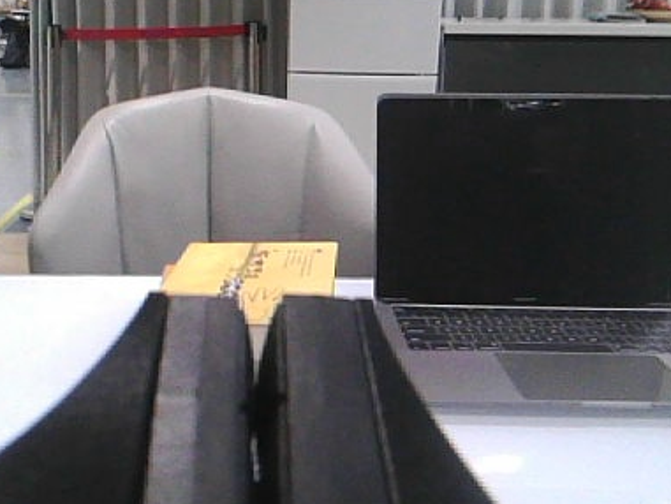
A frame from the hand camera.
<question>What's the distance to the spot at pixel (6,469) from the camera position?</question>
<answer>76 millimeters</answer>
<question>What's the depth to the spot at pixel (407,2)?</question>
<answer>3262 millimeters</answer>
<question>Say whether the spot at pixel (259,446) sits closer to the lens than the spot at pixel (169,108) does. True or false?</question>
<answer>true</answer>
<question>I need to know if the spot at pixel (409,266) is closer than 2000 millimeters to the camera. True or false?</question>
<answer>true</answer>
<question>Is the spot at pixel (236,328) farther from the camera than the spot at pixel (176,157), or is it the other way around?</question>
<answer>the spot at pixel (176,157)</answer>
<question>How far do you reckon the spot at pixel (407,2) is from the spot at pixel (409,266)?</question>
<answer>2598 millimeters</answer>
